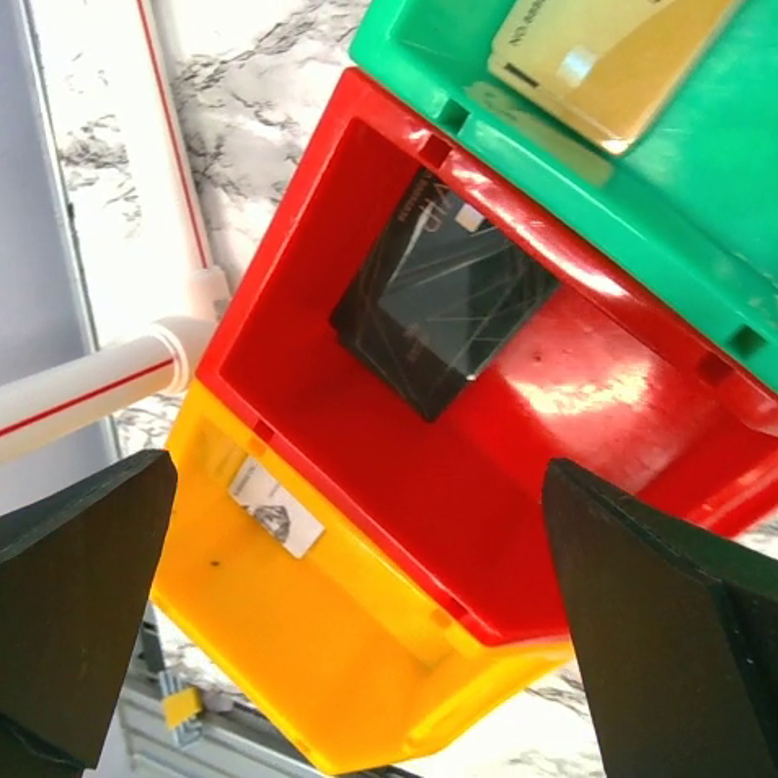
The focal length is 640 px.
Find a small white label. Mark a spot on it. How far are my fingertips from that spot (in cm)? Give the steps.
Where the fingertips would meet: pixel (350, 475), depth ≈ 14.9 cm
Small white label: pixel (255, 488), depth ≈ 33.8 cm
Ahead = object depth − fingertip depth = 33.8 − 14.9 = 18.9 cm
Right of the fingertips ≈ -5.8 cm
Down from the fingertips ≈ 3.1 cm
Distance = √(ahead² + right² + down²) = √(18.9² + (-5.8)² + 3.1²) = 20.0 cm
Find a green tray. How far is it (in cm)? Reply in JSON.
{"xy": [749, 207], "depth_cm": 20.4}
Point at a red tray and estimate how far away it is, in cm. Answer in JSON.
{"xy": [607, 382], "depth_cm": 24.3}
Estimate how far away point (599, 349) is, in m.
0.240
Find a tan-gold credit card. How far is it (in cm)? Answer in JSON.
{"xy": [599, 61], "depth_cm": 19.4}
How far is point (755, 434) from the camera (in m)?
0.198
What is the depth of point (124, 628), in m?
0.122
